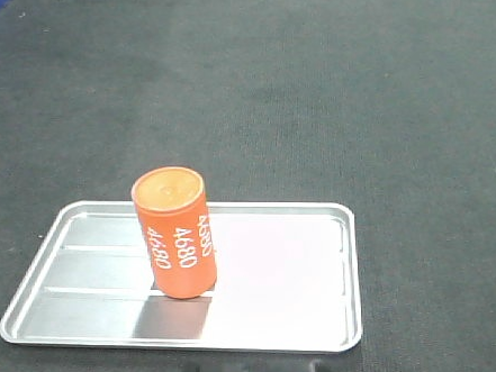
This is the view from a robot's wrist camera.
Operator: If the image were rotated by two quarter turns, would the orange capacitor sit on the left or right?
Robot: right
Operator: If the frame stays fixed, which way must the picture move to put the orange capacitor in the centre, left or right?
Robot: right
